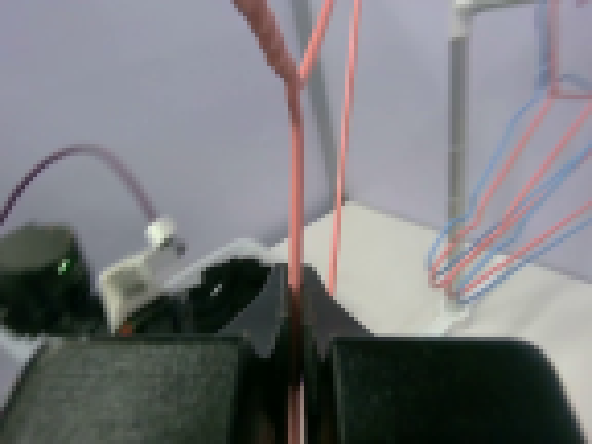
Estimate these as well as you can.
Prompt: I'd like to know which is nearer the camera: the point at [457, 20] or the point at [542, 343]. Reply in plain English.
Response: The point at [457, 20] sits closer.

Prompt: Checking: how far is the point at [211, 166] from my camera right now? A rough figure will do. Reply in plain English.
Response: Its depth is about 883 millimeters.

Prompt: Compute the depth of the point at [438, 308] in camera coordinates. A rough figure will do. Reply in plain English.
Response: About 654 millimeters.

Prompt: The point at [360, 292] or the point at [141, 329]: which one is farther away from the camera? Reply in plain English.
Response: Farther: the point at [360, 292]

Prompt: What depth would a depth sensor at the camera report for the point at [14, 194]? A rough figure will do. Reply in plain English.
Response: 656 millimeters or so.

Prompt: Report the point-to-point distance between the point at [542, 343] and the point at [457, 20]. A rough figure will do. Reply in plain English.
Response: approx 492 millimeters

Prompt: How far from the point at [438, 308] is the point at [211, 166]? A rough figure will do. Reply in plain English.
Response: They're about 599 millimeters apart.

